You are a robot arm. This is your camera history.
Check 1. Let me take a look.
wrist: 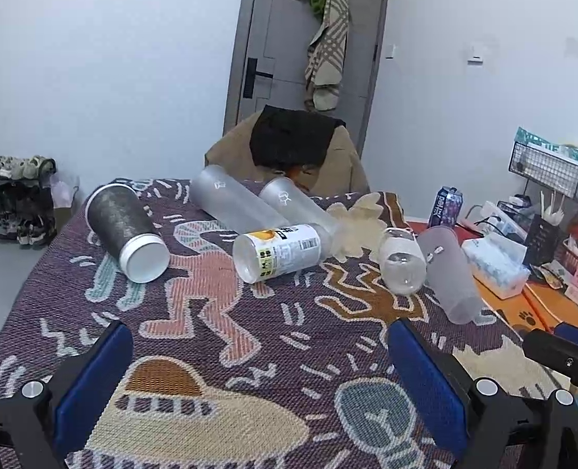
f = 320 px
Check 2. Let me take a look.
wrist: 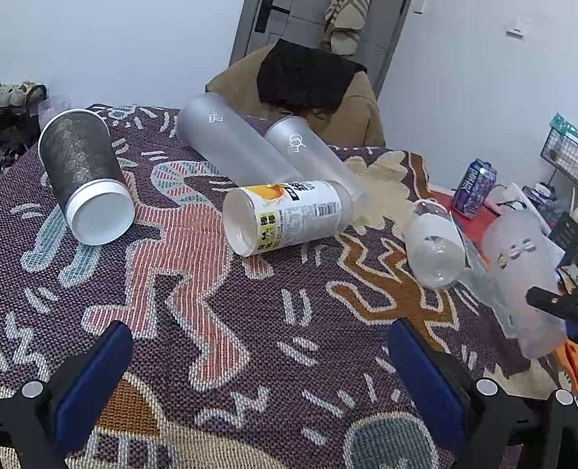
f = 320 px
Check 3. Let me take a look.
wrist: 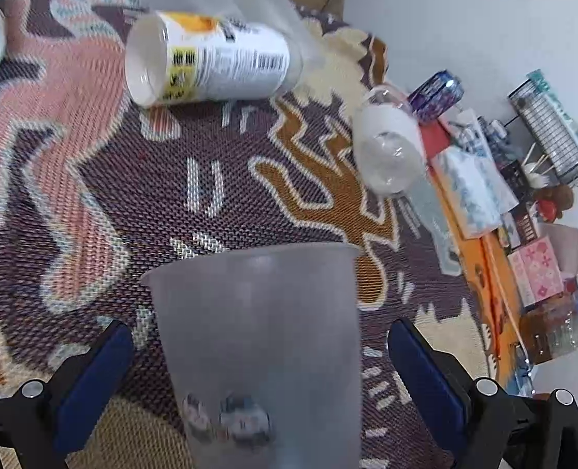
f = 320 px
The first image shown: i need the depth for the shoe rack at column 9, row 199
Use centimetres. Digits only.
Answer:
135.2
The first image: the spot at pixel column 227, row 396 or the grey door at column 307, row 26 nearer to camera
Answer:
spot at pixel column 227, row 396
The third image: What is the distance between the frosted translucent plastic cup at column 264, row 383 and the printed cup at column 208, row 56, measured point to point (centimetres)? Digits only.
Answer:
17.2
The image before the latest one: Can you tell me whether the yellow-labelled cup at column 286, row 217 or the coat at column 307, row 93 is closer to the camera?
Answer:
yellow-labelled cup
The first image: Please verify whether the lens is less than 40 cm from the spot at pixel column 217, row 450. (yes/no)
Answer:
yes
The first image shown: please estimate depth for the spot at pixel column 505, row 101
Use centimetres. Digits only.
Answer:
93.4
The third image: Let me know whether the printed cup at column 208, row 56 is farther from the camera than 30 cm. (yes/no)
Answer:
no
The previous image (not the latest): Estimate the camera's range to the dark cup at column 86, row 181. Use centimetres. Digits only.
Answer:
22.1
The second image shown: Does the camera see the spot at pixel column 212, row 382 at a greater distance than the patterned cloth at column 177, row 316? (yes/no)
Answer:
no
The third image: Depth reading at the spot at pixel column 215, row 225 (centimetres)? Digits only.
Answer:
18.1
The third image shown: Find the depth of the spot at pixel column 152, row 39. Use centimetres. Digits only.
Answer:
14.8
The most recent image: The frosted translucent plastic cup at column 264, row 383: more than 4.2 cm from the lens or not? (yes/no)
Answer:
yes
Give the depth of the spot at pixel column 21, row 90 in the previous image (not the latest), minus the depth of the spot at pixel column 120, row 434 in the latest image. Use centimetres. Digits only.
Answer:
96.4
